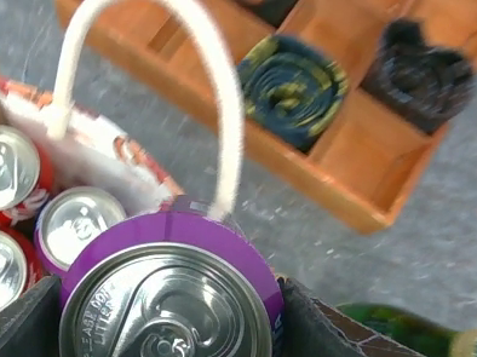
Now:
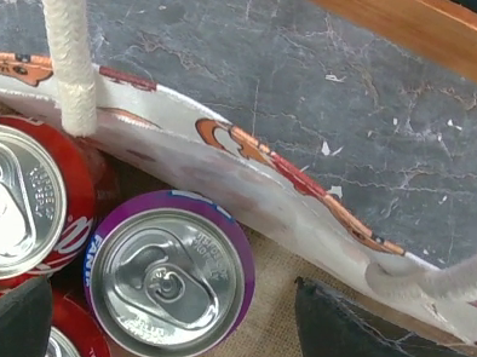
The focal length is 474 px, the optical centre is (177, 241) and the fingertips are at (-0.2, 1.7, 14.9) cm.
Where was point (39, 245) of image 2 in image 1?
[15, 197]
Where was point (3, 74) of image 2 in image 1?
[25, 100]
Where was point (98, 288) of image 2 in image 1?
[44, 230]
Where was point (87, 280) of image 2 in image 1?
[39, 224]
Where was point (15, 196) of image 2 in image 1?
[10, 169]
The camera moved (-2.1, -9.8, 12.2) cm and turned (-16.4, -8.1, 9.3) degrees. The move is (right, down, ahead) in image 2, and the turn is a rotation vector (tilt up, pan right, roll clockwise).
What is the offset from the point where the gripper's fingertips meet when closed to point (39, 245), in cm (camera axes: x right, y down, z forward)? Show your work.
Match in image 1: (15, 197)
Lens distortion: small
Corrected for the turn = (15, 197) rotated by (16.4, 8.1, -9.3) degrees = (63, 80)
Shift in y = 80 - 245 = -165 px
Pixels from centre = 80 - 241 = -161 px
Depth = (focal length × move down - pixels from centre × move ahead) / shift = (474 × (-9.8) - (-161) × 12.2) / (-165) = (-4645.2 - (-1964.2)) / (-165) = -2681 / (-165) = 16.2 cm
Right of the camera = (x - centre x) × depth / focal length = (39 - 177) × 16.2 / 474 = -4.7 cm
Down from the camera = (y - centre y) × depth / focal length = (245 - 241) × 16.2 / 474 = 0.1 cm
Offset = (right, down, depth) - fingertips = (-4.7, 0.1, 16.2) - (-0.2, 1.7, 14.9) = (-4.5, -1.6, 1.3) cm
Between the fingers? no
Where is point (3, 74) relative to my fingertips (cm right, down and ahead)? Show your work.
Match in image 1: (25, 100)
Lens distortion: small
Corrected for the turn = (25, 100) rotated by (16.4, 8.1, -9.3) degrees = (48, -31)
Shift in y = -31 - 74 = -105 px
Pixels from centre = -31 - 241 = -272 px
Depth = (focal length × move down - pixels from centre × move ahead) / shift = (474 × (-9.8) - (-272) × 12.2) / (-105) = (-4645.2 - (-3318.4)) / (-105) = -1326.8 / (-105) = 12.6 cm
Right of the camera = (x - centre x) × depth / focal length = (3 - 177) × 12.6 / 474 = -4.6 cm
Down from the camera = (y - centre y) × depth / focal length = (74 - 241) × 12.6 / 474 = -4.4 cm
Offset = (right, down, depth) - fingertips = (-4.6, -4.4, 12.6) - (-0.2, 1.7, 14.9) = (-4.4, -6.1, -2.3) cm
Between the fingers? no
